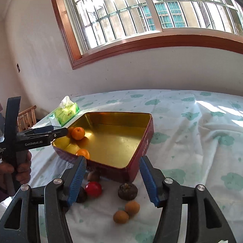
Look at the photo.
i need the depth for the red fruit at (93, 189)
(Unit: inches)
approximately 7.0 inches
i need the depth for the wooden chair at (26, 118)
(Unit: inches)
approximately 43.5 inches
i need the depth for the tin at (143, 143)
(Unit: inches)
approximately 9.1 inches
i need the depth for the dark brown bulb at (127, 191)
(Unit: inches)
approximately 6.6 inches
i need the depth for the spot at pixel (111, 68)
(Unit: inches)
approximately 30.1 inches
i need the depth for the spot at pixel (144, 151)
(Unit: inches)
approximately 9.5 inches
distance from the dark brown bulb at (127, 191) to the red fruit at (93, 189) in inches?
approximately 2.4 inches
